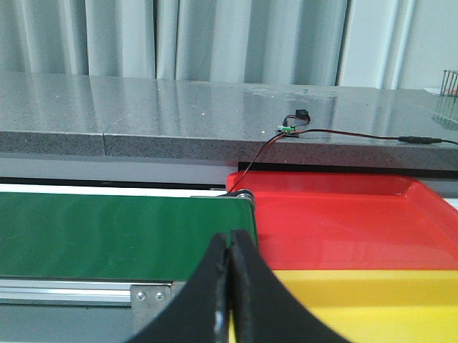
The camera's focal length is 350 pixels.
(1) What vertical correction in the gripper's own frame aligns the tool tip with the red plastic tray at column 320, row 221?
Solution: 7.6 in down
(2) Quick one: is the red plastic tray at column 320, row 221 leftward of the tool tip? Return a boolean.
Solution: false
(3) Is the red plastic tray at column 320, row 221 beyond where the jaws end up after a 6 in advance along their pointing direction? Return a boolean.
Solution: true
